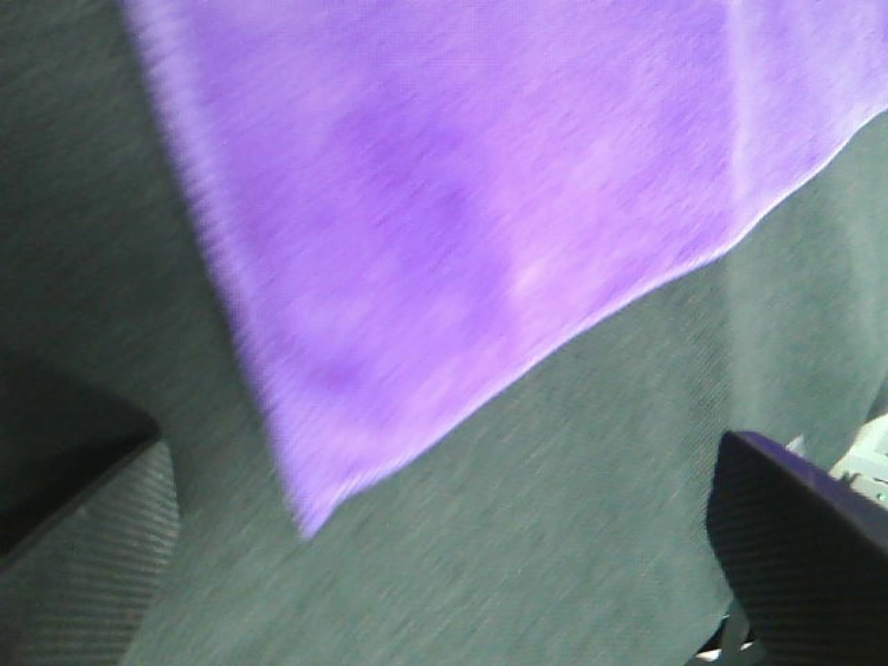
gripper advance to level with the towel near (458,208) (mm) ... 48
